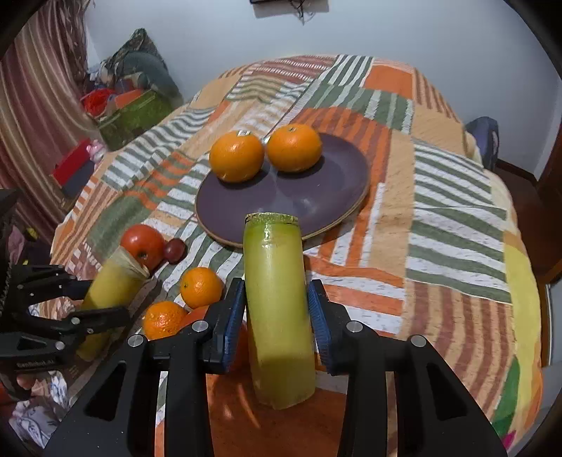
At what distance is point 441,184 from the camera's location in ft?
0.626

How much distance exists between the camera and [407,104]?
30.1 cm

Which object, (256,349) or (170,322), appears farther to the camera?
(170,322)

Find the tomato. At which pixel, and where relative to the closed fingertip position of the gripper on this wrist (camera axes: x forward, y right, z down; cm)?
(142, 244), offset (4.5, -12.3, -2.6)

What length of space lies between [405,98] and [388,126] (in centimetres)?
11.6

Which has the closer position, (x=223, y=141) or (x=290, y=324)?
(x=290, y=324)

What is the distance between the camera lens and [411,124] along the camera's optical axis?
0.293m

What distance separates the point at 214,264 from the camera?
180 mm

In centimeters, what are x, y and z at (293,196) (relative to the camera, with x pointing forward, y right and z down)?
(21.9, 1.9, -3.8)

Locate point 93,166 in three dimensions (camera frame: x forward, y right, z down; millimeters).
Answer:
(704, -834, -310)

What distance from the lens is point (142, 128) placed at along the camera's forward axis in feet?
3.074

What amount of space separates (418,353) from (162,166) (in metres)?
0.378

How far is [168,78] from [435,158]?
1.618 meters

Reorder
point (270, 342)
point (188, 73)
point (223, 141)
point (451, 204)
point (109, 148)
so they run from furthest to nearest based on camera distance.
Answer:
point (109, 148)
point (188, 73)
point (223, 141)
point (451, 204)
point (270, 342)

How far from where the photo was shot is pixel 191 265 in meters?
0.186

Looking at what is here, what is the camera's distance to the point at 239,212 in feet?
0.719

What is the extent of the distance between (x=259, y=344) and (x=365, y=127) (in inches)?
13.11

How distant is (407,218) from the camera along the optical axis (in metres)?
0.168
